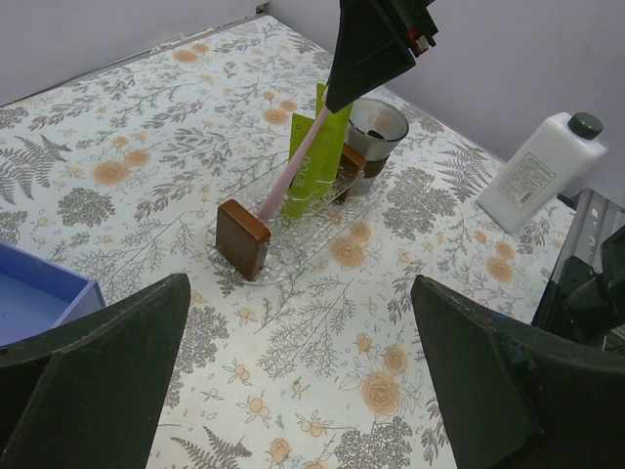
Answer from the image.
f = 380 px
Question: What does the white bottle at column 562, row 149 measure across in mm? Format: JSON
Answer: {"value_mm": 74}

Question: Farther one, the blue compartment box at column 44, row 295 or the white bottle at column 562, row 149? Format: JSON
Answer: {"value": "white bottle"}

